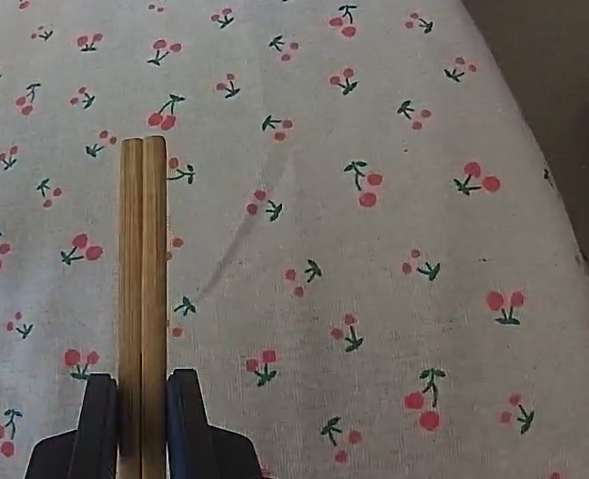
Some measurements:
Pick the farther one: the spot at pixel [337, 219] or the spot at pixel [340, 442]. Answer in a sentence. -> Comparing the spot at pixel [340, 442] and the spot at pixel [337, 219], the more distant object is the spot at pixel [337, 219].
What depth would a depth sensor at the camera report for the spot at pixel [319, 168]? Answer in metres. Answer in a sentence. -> The spot at pixel [319, 168] is at a depth of 0.204 meters.
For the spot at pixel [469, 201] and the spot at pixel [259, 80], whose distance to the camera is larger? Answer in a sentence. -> As for the spot at pixel [469, 201] and the spot at pixel [259, 80], the farther away is the spot at pixel [259, 80].
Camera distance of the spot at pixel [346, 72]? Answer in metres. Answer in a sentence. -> Seen from the camera, the spot at pixel [346, 72] lies at a depth of 0.218 meters.
